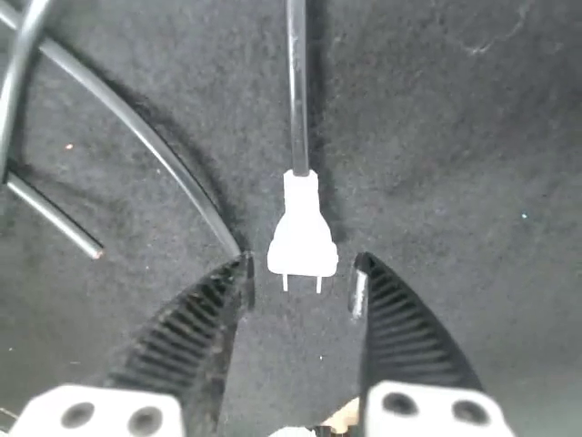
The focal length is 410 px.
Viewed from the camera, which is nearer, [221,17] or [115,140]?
[221,17]

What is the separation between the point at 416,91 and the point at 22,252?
0.488 feet

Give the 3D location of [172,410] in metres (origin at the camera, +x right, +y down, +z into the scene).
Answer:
(-0.020, 0.035, 0.074)

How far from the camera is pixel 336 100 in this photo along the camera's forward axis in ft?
0.389

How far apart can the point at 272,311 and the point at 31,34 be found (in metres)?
0.124

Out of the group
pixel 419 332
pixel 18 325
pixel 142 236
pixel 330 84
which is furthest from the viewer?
pixel 18 325

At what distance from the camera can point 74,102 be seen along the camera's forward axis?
120 mm

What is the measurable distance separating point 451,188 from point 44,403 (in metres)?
0.123

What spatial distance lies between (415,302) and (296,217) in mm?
46

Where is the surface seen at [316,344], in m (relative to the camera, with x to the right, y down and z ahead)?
(0.014, 0.058, 0.184)

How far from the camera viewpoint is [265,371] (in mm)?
197

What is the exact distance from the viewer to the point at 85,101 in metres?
0.120

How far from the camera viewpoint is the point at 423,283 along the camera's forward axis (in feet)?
0.528

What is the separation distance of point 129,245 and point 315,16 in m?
0.101

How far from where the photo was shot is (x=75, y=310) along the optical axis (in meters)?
0.174

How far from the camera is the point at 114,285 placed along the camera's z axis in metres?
0.165

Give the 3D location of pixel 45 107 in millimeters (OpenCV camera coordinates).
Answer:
(-70, -31, 121)

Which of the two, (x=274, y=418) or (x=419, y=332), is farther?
(x=274, y=418)

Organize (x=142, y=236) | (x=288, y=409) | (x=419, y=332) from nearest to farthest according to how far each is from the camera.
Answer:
(x=419, y=332)
(x=142, y=236)
(x=288, y=409)

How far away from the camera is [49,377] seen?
8.00 inches

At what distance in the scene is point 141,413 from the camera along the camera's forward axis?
7.4 centimetres

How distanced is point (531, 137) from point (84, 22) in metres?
0.130

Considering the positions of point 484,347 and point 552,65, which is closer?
point 552,65
